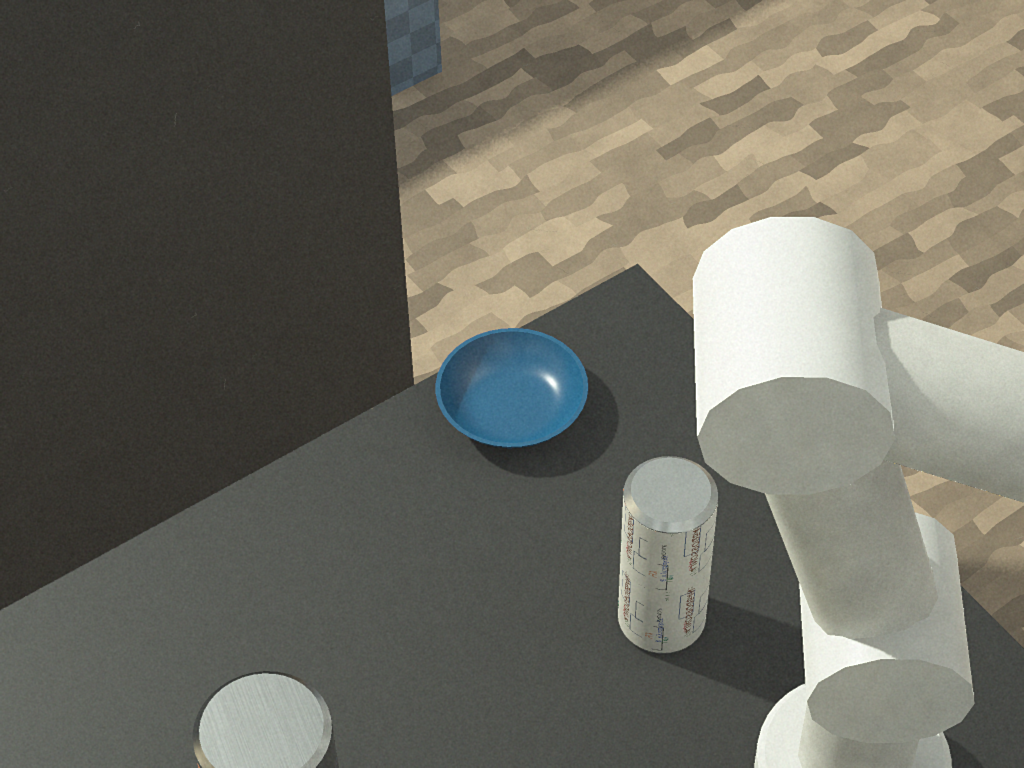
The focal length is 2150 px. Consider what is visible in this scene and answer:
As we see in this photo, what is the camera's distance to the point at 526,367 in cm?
142.8

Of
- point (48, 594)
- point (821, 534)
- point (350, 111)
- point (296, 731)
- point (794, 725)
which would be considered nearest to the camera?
point (821, 534)

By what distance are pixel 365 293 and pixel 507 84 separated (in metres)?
0.866

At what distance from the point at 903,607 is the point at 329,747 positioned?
1.030ft

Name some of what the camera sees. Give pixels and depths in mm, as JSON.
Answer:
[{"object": "can", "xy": [666, 553], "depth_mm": 1208}]

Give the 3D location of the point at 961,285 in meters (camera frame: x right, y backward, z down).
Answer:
(0.521, -2.495, -0.114)

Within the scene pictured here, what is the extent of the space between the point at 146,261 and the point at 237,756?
671 millimetres

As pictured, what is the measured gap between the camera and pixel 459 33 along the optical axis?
277.9 centimetres

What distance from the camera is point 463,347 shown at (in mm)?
1418

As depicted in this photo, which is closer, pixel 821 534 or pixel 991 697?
pixel 821 534

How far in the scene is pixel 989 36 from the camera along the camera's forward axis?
9.060 feet

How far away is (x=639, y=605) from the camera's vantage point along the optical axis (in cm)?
125.8

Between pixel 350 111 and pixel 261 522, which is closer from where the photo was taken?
pixel 261 522

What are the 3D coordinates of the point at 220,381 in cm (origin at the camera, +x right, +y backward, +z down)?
(-25.4, -187.3, -0.2)

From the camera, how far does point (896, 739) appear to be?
1.106 metres

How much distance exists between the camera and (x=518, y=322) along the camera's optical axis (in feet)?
8.101

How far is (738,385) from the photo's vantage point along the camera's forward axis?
0.889 m

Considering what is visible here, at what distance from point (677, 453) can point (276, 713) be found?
36.0 centimetres
